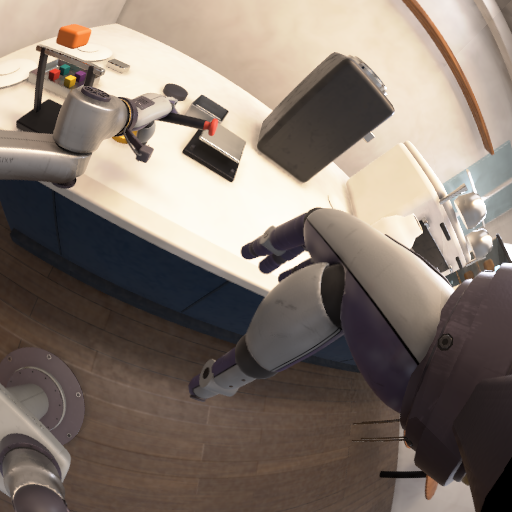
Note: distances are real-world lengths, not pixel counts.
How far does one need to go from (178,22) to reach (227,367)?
2.531m

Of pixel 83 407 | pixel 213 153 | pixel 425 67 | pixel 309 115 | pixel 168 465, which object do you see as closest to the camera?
pixel 213 153

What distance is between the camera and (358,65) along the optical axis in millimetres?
553

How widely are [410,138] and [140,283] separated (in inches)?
109.57

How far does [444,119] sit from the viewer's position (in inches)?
64.98

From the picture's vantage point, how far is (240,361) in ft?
0.334

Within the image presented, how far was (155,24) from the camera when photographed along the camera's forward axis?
1287 millimetres

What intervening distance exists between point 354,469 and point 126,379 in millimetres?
2466

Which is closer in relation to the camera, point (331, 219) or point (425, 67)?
point (331, 219)

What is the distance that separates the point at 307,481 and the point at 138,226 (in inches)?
89.63

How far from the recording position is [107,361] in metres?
1.047

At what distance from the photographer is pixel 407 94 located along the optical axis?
158.9 centimetres

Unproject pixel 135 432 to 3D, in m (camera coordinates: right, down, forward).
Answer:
(-0.668, 0.978, 0.942)

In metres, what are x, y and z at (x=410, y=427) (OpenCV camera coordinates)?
(0.038, 0.042, 0.039)

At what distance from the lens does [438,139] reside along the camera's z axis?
73.05 inches

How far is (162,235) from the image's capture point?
0.482 m

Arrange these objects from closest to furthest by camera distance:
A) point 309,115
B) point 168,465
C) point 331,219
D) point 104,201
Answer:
point 331,219 < point 104,201 < point 309,115 < point 168,465

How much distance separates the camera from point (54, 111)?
0.368m

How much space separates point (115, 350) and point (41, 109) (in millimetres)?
1209

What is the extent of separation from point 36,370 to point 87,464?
58.0 cm

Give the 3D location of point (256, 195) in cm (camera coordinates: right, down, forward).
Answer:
(0.2, -19.6, 75.2)

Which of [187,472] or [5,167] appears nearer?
[5,167]
